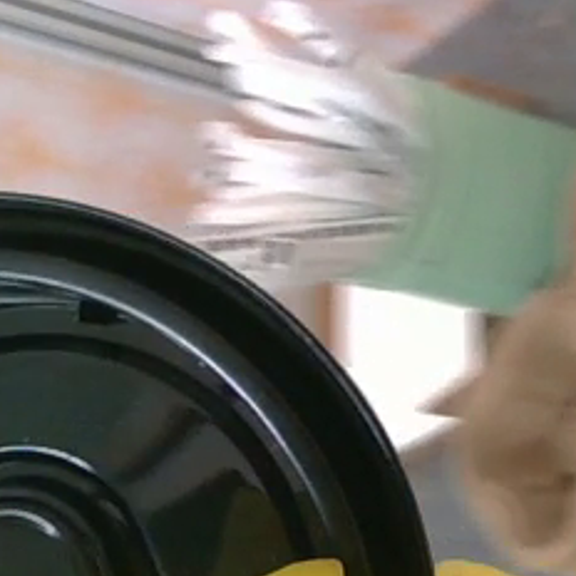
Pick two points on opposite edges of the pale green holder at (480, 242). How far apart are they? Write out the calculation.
Physical size ≈ 9.5 cm
Edges: (449, 302), (500, 107)
Size in pixels = √((500 − 449)² + (302 − 107)²) = 202 px
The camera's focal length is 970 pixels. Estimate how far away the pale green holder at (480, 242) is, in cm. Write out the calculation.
Depth = focal length × physical size ÷ size in pixels = 970 × 9.5 ÷ 202 = 45.6 cm
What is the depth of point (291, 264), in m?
0.408
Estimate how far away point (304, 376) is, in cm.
9.1
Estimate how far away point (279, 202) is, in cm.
49.3
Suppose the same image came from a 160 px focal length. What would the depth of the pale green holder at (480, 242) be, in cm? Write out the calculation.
Depth = focal length × physical size ÷ size in pixels = 160 × 9.5 ÷ 202 = 7.5 cm
